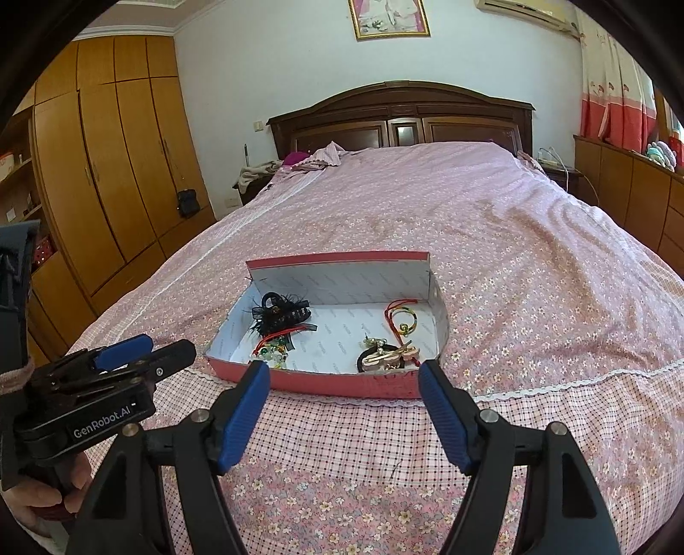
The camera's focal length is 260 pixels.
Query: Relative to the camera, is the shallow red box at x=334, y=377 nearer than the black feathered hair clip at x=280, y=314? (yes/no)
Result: yes
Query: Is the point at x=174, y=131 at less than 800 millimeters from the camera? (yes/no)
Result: no
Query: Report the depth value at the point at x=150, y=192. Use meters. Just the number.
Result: 1.571
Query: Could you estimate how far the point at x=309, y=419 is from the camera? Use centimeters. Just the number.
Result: 24.9
